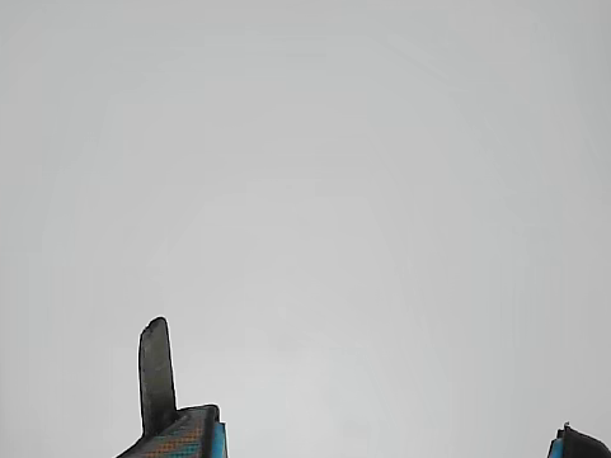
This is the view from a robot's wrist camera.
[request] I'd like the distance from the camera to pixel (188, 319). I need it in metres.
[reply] around 0.298 metres
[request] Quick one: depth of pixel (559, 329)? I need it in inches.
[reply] around 11.8 inches
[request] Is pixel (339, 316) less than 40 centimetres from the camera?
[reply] yes
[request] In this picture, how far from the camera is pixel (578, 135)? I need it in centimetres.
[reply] around 33.8 centimetres
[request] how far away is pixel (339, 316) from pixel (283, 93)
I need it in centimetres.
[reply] around 9.6 centimetres
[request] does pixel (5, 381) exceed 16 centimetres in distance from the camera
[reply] yes
